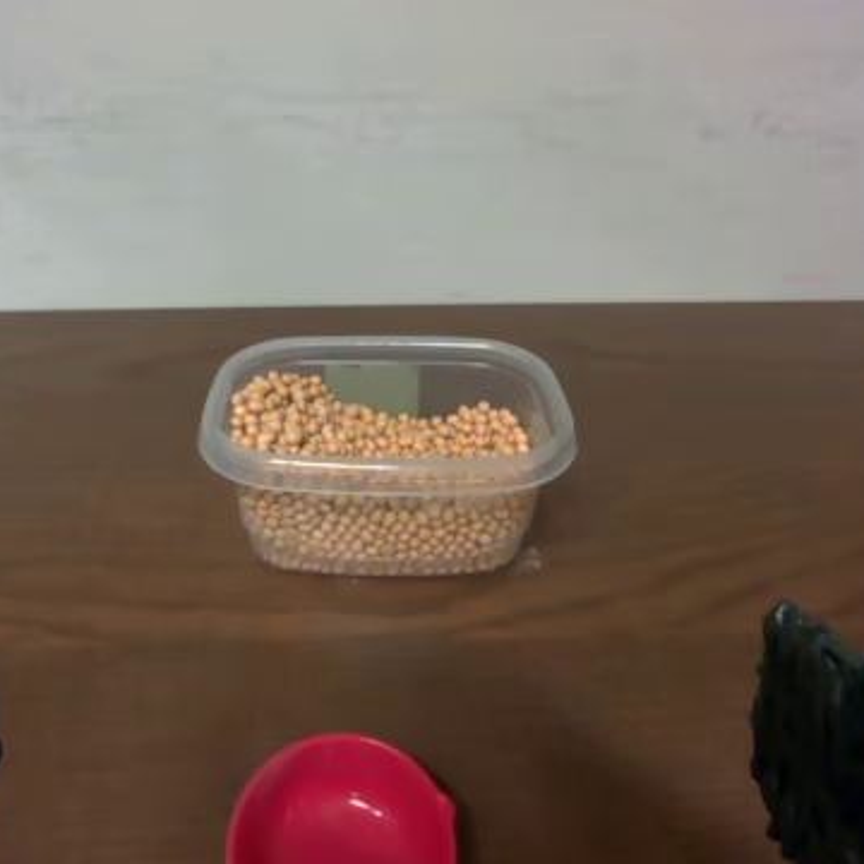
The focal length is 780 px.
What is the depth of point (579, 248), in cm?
60.2
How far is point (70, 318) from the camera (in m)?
0.602
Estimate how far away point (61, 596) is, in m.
0.343
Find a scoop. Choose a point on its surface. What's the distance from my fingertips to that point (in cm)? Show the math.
Where the fingertips would meet: at (351, 714), depth ≈ 9.5 cm
Scoop: at (342, 802), depth ≈ 23.5 cm
Ahead = object depth - fingertip depth = 23.5 - 9.5 = 14.0 cm
Right of the fingertips ≈ -0.3 cm
Down from the fingertips ≈ 7.9 cm
Distance = √(ahead² + right² + down²) = √(14.0² + (-0.3)² + 7.9²) = 16.1 cm
